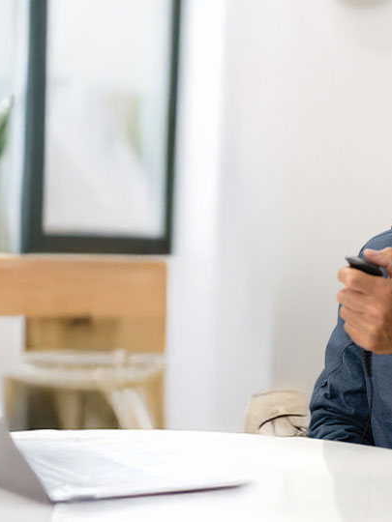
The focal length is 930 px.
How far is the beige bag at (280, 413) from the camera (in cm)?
240.4
